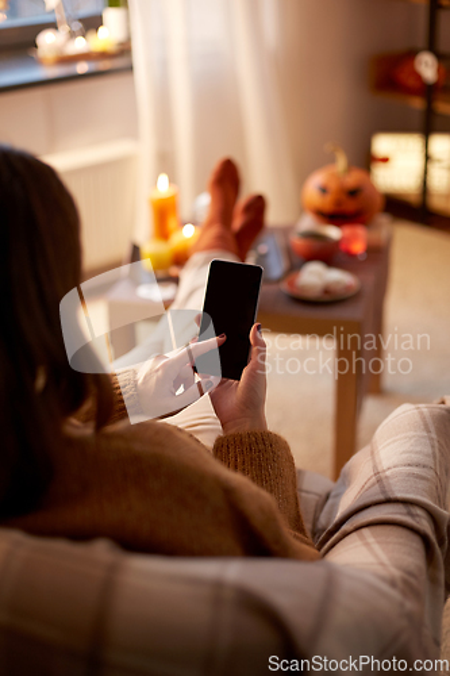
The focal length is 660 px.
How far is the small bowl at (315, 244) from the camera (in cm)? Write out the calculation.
Edges: (289, 238), (340, 238)
Actual size ≈ 11.3 cm
Size in pixels = 340 − 289 = 51 px
Depth = focal length × actual size / size in pixels = 660 × 11.3 / 51 = 146.2 cm
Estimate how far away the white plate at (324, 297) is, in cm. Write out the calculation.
Edges: (280, 287), (360, 286)
Actual size ≈ 16.1 cm
Size in pixels = √((360 − 280)² + (287 − 286)²) = 80 px
Depth = focal length × actual size / size in pixels = 660 × 16.1 / 80 = 132.8 cm
